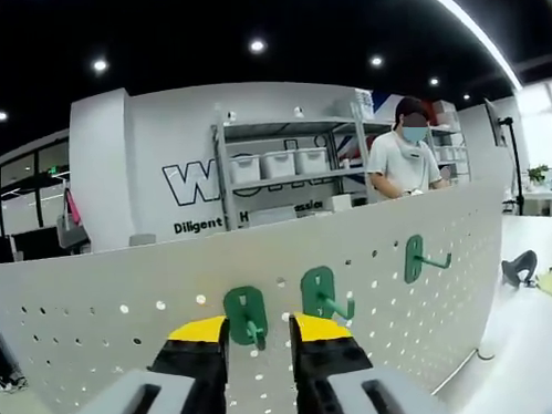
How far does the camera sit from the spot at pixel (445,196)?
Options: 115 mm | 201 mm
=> 201 mm
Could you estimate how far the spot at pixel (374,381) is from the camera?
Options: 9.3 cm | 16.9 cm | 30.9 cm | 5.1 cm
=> 5.1 cm
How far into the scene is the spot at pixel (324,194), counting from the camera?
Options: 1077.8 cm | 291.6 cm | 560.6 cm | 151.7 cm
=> 291.6 cm
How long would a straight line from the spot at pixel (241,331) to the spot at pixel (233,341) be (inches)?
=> 0.4 in.
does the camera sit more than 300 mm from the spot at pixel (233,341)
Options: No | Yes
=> No
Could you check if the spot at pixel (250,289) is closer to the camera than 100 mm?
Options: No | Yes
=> No
